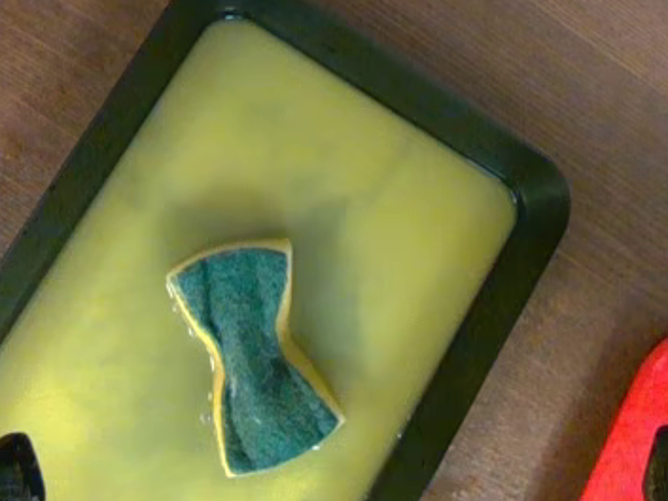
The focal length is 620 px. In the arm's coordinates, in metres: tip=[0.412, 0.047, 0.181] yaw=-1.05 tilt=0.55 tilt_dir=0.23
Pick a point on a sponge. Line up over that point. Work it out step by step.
Sponge: pixel (277, 413)
Going straight down, the gripper lands at: (277, 357)
Error right in the image ≈ 0.000 m
Error up in the image ≈ -0.022 m
Image right, in the arm's axes = (cos(yaw), sin(yaw)) = (cos(-1.05), sin(-1.05)) = (0.498, -0.867)
Image up, in the arm's axes = (-sin(yaw), cos(yaw)) = (0.867, 0.498)
Move = error right * image right + error up * image up = 0.000 * (0.498, -0.867) + (-0.022) * (0.867, 0.498) = (-0.019, -0.011) m
Target = tip + move = (0.412, 0.047) + (-0.019, -0.011) = (0.393, 0.036) m
Distance to move = sqrt((-0.019)^2 + (-0.011)^2) = 0.022 m
Lined up before the move (within 0.02 m)? 0.022 >= 0.02, so no
